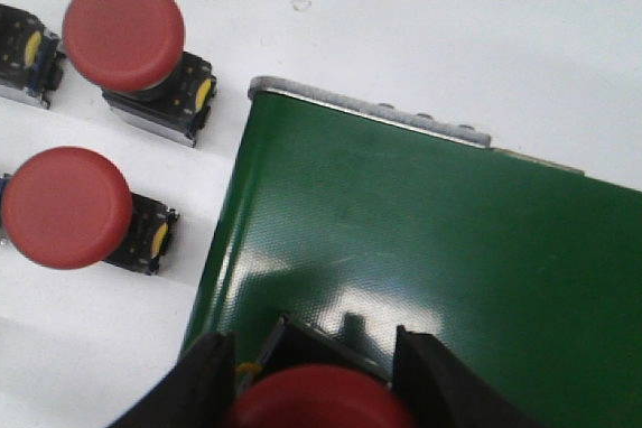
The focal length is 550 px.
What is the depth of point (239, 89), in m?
0.249
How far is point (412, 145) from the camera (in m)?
0.178
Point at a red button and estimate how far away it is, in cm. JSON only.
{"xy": [68, 198], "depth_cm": 16.7}
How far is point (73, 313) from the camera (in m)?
0.236
